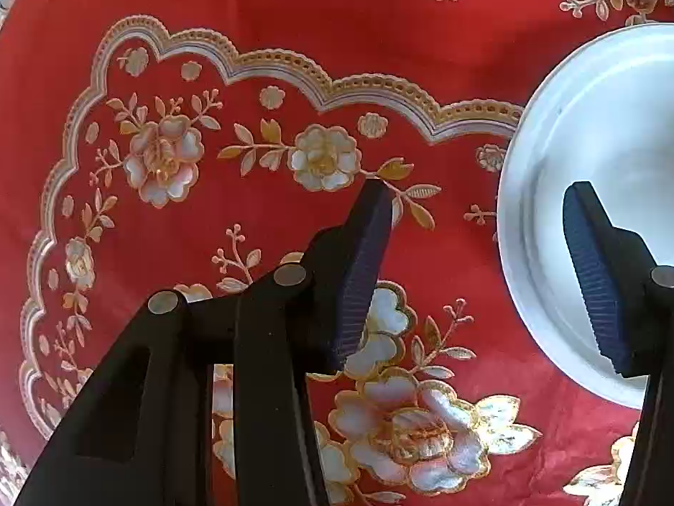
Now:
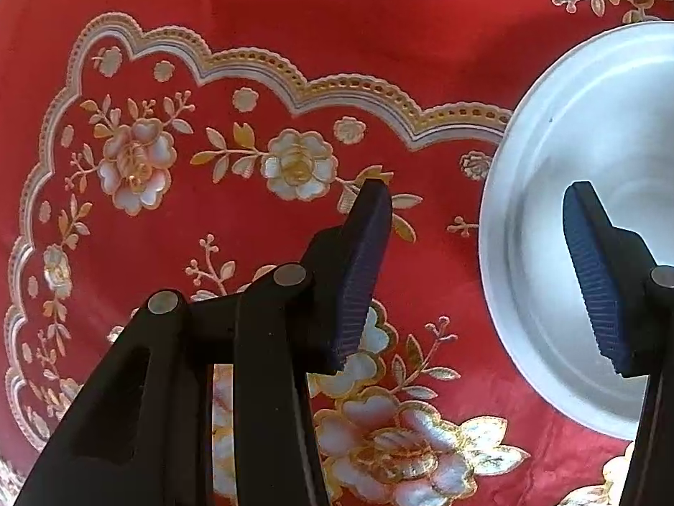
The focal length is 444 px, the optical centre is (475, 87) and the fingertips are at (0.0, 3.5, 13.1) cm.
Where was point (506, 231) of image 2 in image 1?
[522, 218]
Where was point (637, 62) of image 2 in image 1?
[640, 62]
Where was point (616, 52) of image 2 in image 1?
[619, 52]
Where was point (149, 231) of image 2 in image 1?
[175, 222]
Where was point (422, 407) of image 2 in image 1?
[439, 387]
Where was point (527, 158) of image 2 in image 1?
[538, 150]
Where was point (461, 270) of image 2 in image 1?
[477, 255]
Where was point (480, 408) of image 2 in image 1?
[494, 387]
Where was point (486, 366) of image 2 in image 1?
[498, 348]
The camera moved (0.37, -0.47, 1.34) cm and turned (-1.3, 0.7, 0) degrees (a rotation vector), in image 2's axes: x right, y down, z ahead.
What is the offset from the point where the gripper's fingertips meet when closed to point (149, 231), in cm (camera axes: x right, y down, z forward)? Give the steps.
In image 1: (175, 222)
Lens distortion: too large to triangulate
Estimated depth ≈ 14.2 cm
Right of the camera ≈ -13.7 cm
Down from the camera ≈ 6.0 cm
Offset = (right, down, depth) - fingertips = (-13.7, 6.0, 14.2) - (0.0, 3.5, 13.1) = (-13.7, 2.5, 1.1) cm
Would closing now pinch that exact spot? no
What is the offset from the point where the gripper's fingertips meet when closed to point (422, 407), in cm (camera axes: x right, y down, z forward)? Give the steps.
In image 1: (439, 387)
Lens distortion: too large to triangulate
Estimated depth ≈ 12.6 cm
Right of the camera ≈ -1.9 cm
Down from the camera ≈ 11.3 cm
Offset = (right, down, depth) - fingertips = (-1.9, 11.3, 12.6) - (0.0, 3.5, 13.1) = (-1.9, 7.8, -0.5) cm
Would closing now pinch that exact spot? no
